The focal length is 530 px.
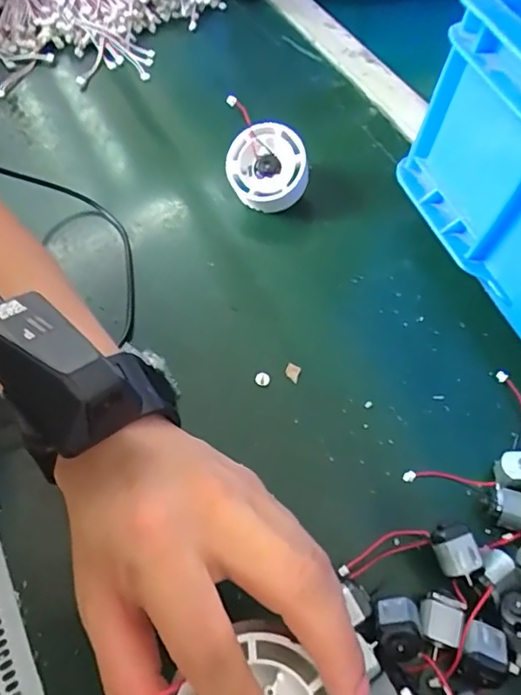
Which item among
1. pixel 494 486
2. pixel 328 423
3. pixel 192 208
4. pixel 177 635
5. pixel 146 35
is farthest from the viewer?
pixel 146 35

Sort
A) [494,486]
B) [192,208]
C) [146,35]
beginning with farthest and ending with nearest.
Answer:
[146,35]
[192,208]
[494,486]

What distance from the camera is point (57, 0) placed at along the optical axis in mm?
483

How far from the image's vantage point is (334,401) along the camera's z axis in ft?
1.013

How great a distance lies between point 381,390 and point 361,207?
151 mm

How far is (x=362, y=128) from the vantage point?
0.427 meters

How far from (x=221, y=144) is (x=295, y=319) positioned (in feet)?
0.564

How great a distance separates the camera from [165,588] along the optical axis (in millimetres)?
150

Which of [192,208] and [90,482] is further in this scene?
[192,208]

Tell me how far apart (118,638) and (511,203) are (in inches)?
10.72

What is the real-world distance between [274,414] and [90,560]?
0.148 meters

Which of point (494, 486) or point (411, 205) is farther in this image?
point (411, 205)

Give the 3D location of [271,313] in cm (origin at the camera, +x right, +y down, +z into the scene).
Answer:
(0.7, -2.2, 34.0)

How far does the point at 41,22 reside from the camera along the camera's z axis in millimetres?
468

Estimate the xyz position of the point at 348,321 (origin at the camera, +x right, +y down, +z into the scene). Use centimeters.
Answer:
(5.6, -1.6, 33.5)

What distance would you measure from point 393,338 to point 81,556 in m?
0.220

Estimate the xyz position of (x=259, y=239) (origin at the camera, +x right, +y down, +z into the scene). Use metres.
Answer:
(-0.001, -0.076, 0.373)

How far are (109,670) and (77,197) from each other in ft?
0.991

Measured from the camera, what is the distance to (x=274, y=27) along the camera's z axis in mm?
509

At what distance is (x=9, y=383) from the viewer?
19.4 centimetres

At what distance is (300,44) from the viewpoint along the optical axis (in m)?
0.491

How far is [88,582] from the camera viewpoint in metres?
0.178

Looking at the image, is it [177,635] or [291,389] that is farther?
[291,389]
